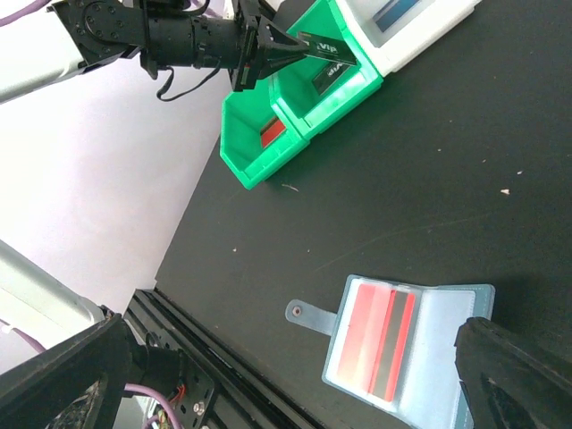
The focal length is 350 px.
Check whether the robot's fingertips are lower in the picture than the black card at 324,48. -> yes
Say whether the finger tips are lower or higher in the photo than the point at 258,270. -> lower
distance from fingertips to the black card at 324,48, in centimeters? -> 43
